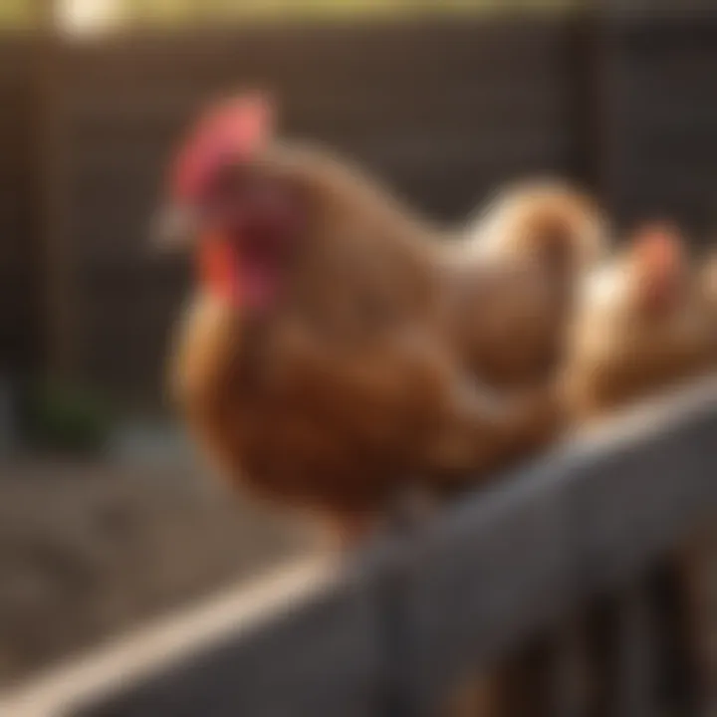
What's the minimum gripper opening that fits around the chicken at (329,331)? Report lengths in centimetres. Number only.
21

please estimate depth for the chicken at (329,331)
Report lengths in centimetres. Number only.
132

